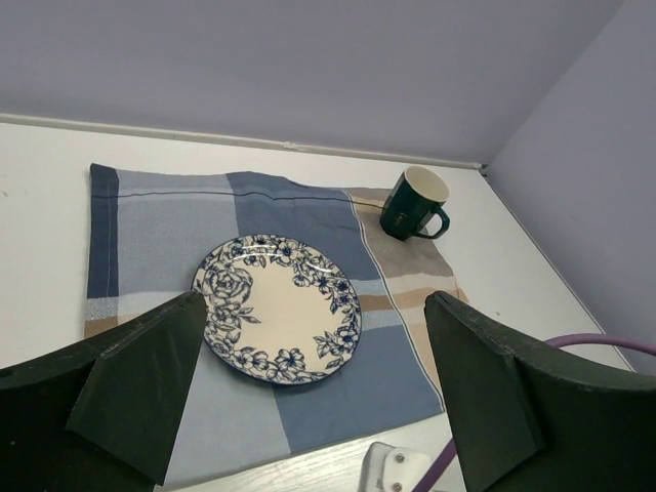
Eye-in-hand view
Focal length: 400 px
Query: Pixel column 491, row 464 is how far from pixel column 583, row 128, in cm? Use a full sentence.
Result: A straight line from pixel column 583, row 128 to pixel column 491, row 464 would be 93.4 cm long.
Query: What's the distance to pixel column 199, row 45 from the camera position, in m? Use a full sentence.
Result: Pixel column 199, row 45 appears at a camera distance of 0.578 m.
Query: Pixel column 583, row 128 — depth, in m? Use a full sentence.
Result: From the lens, pixel column 583, row 128 is about 0.825 m away.
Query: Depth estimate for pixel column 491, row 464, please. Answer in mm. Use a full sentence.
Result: Looking through the camera, pixel column 491, row 464 is about 90 mm away.
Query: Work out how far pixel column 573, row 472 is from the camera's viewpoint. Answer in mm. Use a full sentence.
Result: Pixel column 573, row 472 is at a depth of 64 mm.
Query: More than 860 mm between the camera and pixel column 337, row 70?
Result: Nope.
